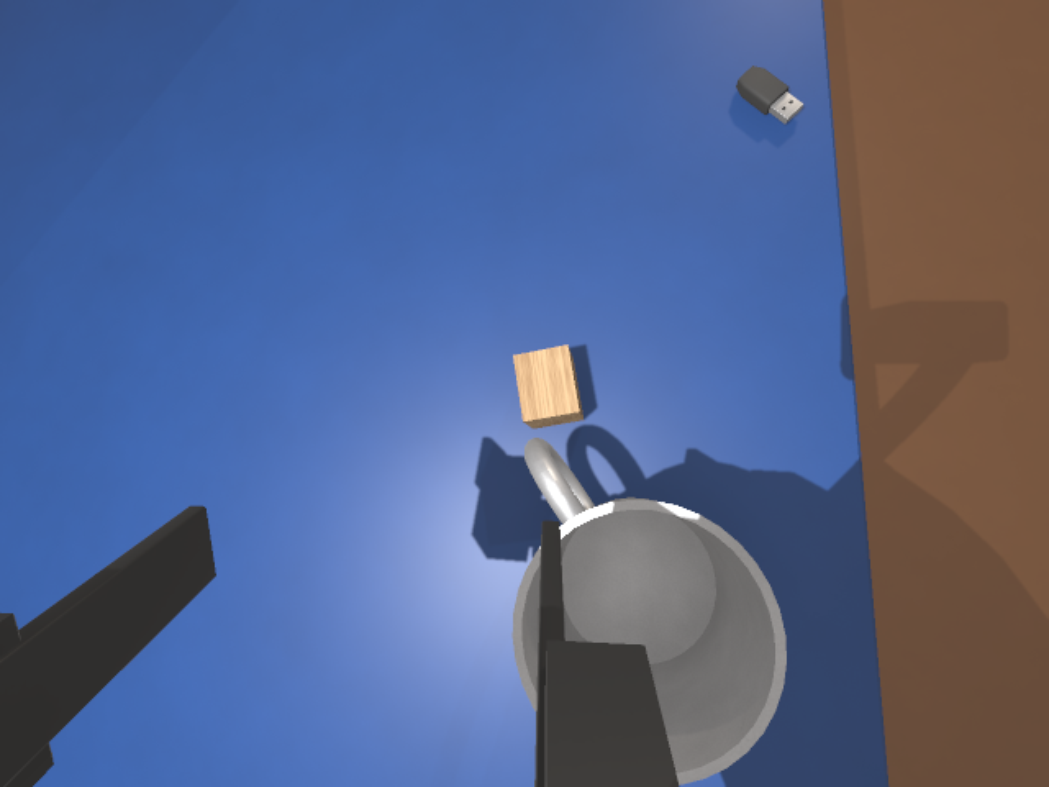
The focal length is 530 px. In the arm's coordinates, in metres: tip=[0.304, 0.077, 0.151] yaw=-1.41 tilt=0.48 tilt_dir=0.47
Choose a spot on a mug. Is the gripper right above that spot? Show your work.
Mug: pixel (664, 610)
Spot straight below the gripper: (512, 518)
Gap right in the picture ≈ 0.078 m
Gap up in the picture ≈ -0.039 m
Picture right, in the arm's axes = (cos(yaw), sin(yaw)) = (cos(-1.41), sin(-1.41)) = (0.160, -0.987)
Picture up, in the arm's axes = (-sin(yaw), cos(yaw)) = (0.987, 0.160)
Move = gap right × picture right + gap up × picture up = 0.078 × (0.160, -0.987) + (-0.039) × (0.987, 0.160) = (-0.026, -0.083) m
New position = tip + move = (0.304, 0.077) + (-0.026, -0.083) = (0.278, -0.006) m
Distance to move = √((-0.026)² + (-0.083)²) = 0.087 m
Lined up (within 0.02 m)? 0.087 ≥ 0.02, so no
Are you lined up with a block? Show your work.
Block: pixel (548, 387)
Spot straight below the gripper: (512, 518)
Gap right in the picture ≈ 0.022 m
Gap up in the picture ≈ 0.064 m
Picture right, in the arm's axes = (cos(yaw), sin(yaw)) = (cos(-1.41), sin(-1.41)) = (0.160, -0.987)
Picture up, in the arm's axes = (-sin(yaw), cos(yaw)) = (0.987, 0.160)
Move = gap right × picture right + gap up × picture up = 0.022 × (0.160, -0.987) + 0.064 × (0.987, 0.160) = (0.067, -0.011) m
New position = tip + move = (0.304, 0.077) + (0.067, -0.011) = (0.371, 0.066) m
Distance to move = √(0.067² + (-0.011)²) = 0.068 m
Lined up (within 0.02 m)? 0.068 ≥ 0.02, so no
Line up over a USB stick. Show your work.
USB stick: pixel (767, 94)
Spot straight below the gripper: (512, 518)
Gap right in the picture ≈ 0.133 m
Gap up in the picture ≈ 0.231 m
Picture right, in the arm's axes = (cos(yaw), sin(yaw)) = (cos(-1.41), sin(-1.41)) = (0.160, -0.987)
Picture up, in the arm's axes = (-sin(yaw), cos(yaw)) = (0.987, 0.160)
Move = gap right × picture right + gap up × picture up = 0.133 × (0.160, -0.987) + 0.231 × (0.987, 0.160) = (0.249, -0.094) m
New position = tip + move = (0.304, 0.077) + (0.249, -0.094) = (0.553, -0.017) m
Distance to move = √(0.249² + (-0.094)²) = 0.266 m
Lined up before moving (within 0.02 m)? 0.266 ≥ 0.02, so no
